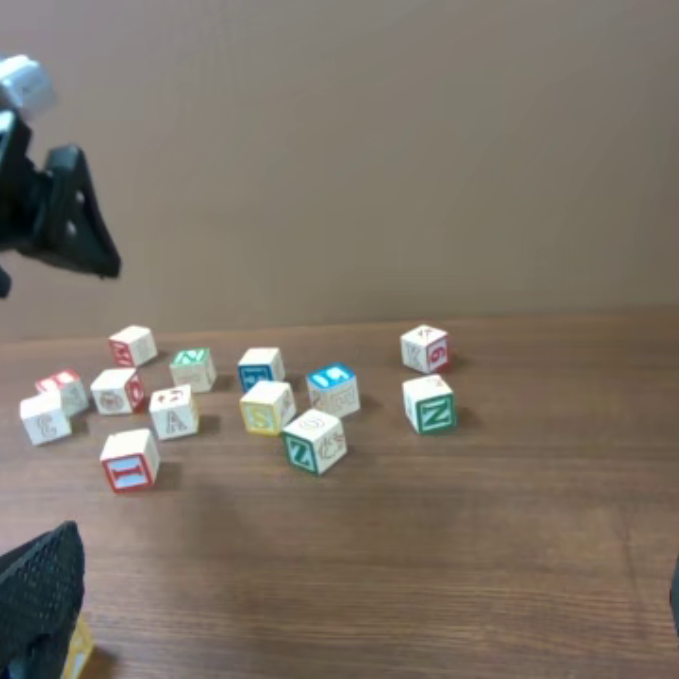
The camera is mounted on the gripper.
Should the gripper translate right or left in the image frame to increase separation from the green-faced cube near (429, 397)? left
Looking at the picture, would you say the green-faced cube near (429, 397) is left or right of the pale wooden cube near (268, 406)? right
